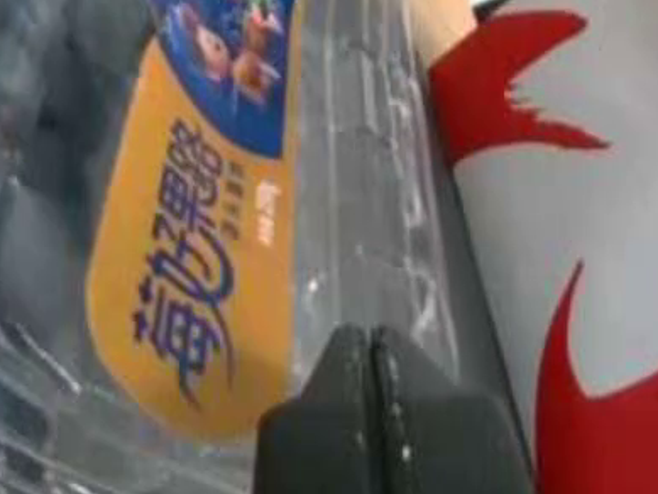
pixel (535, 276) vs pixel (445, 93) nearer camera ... pixel (535, 276)
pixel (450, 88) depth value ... 20.3 inches
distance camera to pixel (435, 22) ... 25.3 inches
